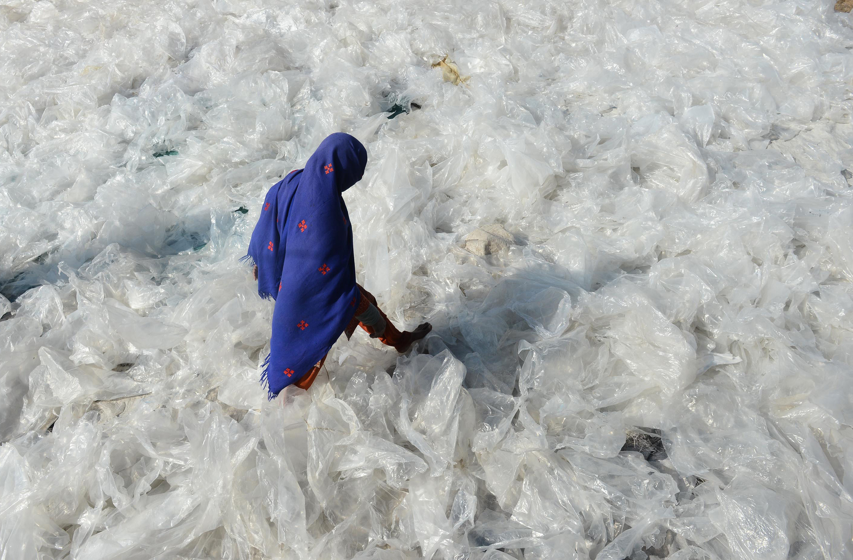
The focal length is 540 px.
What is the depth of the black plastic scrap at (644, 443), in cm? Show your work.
Edge pixels: (621, 449), (665, 449)
Physical size ≈ 16.0 cm
Apparent size = 665 − 621 = 44 px
Distance = focal length × physical size ÷ apparent size = 540 × 16.0 ÷ 44 = 196.4 cm
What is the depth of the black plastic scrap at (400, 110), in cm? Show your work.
Edge pixels: (387, 118), (421, 105)
Physical size ≈ 23.9 cm
Apparent size = √((421 − 387)² + (118 − 105)²) = 36 px
Distance = focal length × physical size ÷ apparent size = 540 × 23.9 ÷ 36 = 358.5 cm
